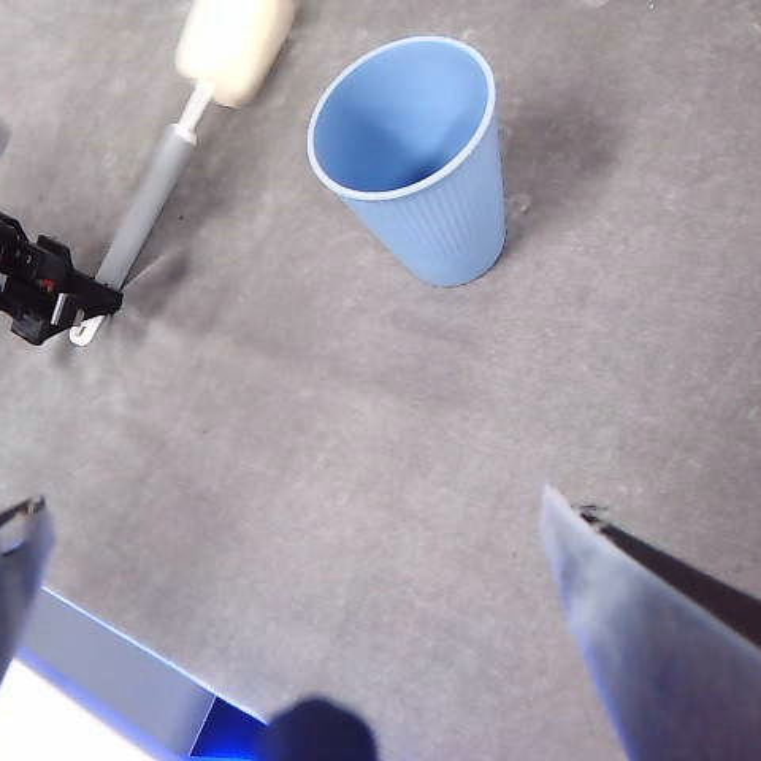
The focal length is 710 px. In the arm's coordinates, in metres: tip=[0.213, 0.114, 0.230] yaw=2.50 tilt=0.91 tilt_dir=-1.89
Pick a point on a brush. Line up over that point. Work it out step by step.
Brush: at (148, 197)
Where the gripper would land: (486, 650)
Gap right in the picture ~ -0.188 m
Gap up in the picture ~ 0.290 m
Picture right, in the arm's axes = (cos(yaw), sin(yaw)) = (cos(2.50), sin(2.50)) = (-0.801, 0.598)
Picture up, in the arm's axes = (-sin(yaw), cos(yaw)) = (-0.598, -0.801)
Move = gap right * picture right + gap up * picture up = -0.188 * (-0.801, 0.598) + 0.290 * (-0.598, -0.801) = (-0.023, -0.345) m
Target = tip + move = (0.213, 0.114) + (-0.023, -0.345) = (0.190, -0.231) m
Length of the move = sqrt((-0.023)**2 + (-0.345)**2) = 0.346 m
Lined up before moving (within 0.02 m)? 0.346 >= 0.02, so no
